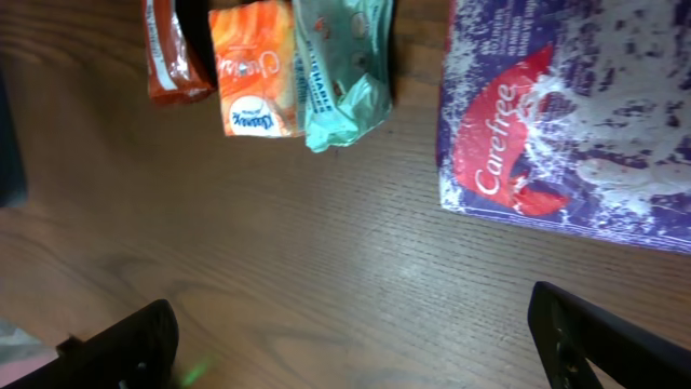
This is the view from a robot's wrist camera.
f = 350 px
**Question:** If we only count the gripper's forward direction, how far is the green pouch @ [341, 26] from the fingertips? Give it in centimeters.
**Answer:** 11.4

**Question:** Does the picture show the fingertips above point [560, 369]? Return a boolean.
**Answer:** True

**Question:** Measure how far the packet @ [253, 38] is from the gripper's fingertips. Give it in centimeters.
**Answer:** 15.9

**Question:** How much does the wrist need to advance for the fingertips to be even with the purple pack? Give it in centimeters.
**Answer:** 4.1

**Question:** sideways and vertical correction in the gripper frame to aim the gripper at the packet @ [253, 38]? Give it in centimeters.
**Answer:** 4.9 left; 6.9 up

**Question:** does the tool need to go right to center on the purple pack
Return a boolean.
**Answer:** True

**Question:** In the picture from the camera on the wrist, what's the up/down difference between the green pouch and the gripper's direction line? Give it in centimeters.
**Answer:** 7.4 up

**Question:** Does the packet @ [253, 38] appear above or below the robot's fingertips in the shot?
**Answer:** Above

